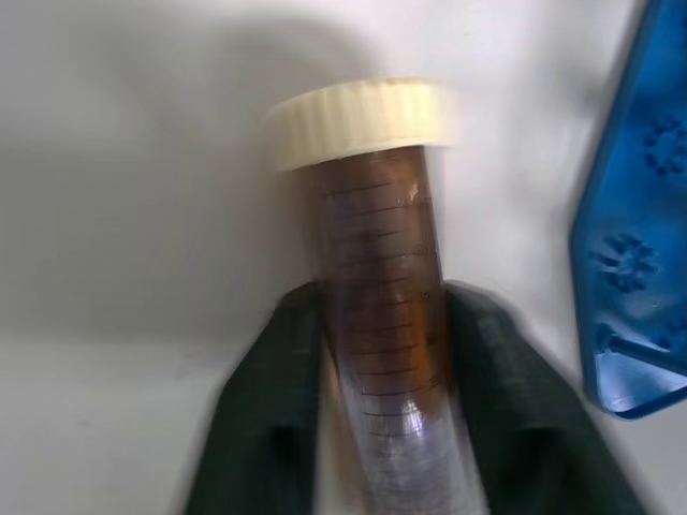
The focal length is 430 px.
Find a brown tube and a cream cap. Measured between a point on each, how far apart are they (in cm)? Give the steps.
Brown tube: pixel (381, 353), depth ≈ 8.4 cm
Cream cap: pixel (360, 120), depth ≈ 7.4 cm
Gap in the image plane ≈ 4.3 cm
Depth gap = 8.4 - 7.4 = 1.0 cm
Distance = sqrt(gap in the image plane^2 + depth gap^2) = sqrt(4.3^2 + 1.0^2) = 4.4 cm
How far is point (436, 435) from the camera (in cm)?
8.9
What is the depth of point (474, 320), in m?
0.078
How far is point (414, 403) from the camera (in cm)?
8.6
